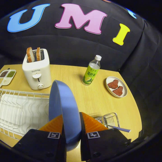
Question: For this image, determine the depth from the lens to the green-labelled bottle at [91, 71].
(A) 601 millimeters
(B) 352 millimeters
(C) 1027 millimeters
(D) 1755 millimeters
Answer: (B)

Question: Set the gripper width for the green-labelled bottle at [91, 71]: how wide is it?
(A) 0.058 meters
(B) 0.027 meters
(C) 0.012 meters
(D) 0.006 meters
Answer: (A)

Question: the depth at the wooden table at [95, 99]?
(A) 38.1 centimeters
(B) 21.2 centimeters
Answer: (A)

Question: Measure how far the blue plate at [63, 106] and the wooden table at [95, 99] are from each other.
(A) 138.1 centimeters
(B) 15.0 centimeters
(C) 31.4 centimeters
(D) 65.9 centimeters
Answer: (C)

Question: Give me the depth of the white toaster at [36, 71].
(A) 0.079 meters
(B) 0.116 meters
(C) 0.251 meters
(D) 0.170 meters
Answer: (C)

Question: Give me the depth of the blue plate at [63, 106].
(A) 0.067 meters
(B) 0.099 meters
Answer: (B)

